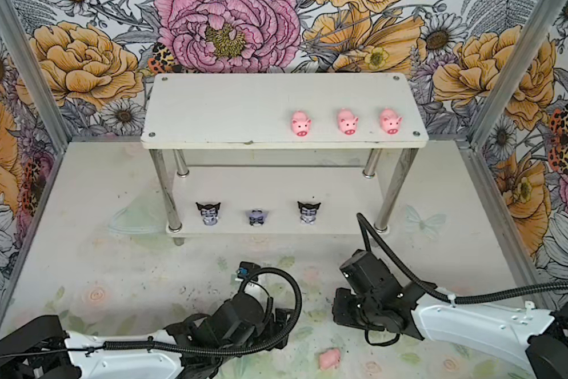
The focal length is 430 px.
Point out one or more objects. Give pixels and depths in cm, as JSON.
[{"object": "small purple figure toy", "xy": [256, 218], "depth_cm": 94.0}, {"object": "black purple figure toy", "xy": [308, 212], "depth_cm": 94.2}, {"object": "purple black-eared figure toy", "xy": [210, 216], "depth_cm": 94.2}]
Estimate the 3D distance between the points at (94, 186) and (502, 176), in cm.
108.5
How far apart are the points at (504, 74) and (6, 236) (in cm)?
126.9
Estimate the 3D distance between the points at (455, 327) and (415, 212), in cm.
53.3
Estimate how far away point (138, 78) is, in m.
1.114
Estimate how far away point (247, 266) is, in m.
0.757
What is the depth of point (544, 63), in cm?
100.4
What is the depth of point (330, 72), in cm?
110.7
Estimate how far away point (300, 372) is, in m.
0.834
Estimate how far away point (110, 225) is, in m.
1.037
